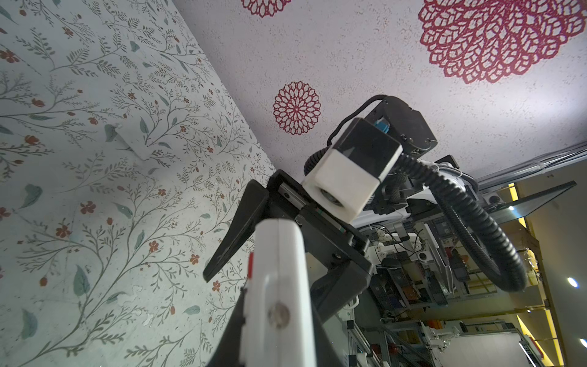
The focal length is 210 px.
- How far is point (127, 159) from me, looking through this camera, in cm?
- Approx. 33.3 centimetres.
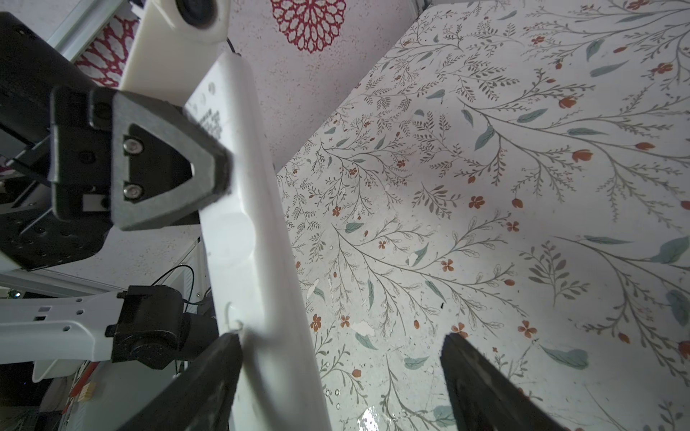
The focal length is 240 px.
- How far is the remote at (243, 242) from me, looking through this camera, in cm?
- Approx. 9.9 centimetres.
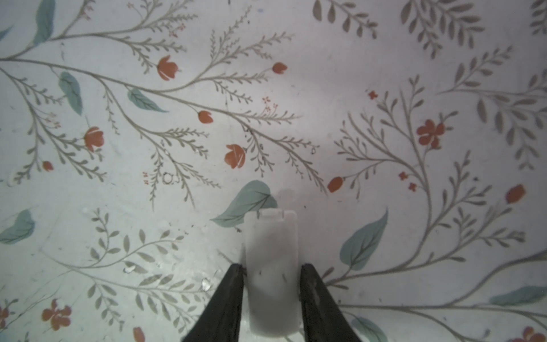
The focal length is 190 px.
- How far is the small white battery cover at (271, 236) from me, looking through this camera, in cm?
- Approx. 9.5 centimetres.
